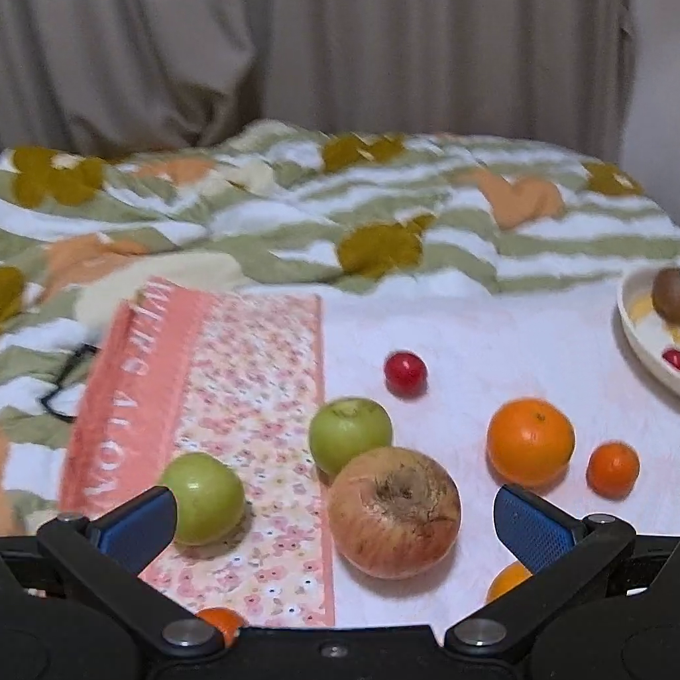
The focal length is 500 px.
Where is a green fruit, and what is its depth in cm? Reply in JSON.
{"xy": [209, 491], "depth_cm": 26.7}
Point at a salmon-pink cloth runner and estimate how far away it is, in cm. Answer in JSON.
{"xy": [220, 374], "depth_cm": 38.7}
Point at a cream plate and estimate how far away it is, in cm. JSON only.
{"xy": [636, 285], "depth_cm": 41.2}
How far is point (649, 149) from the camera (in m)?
1.08
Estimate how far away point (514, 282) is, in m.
0.77
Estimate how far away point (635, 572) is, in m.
0.09
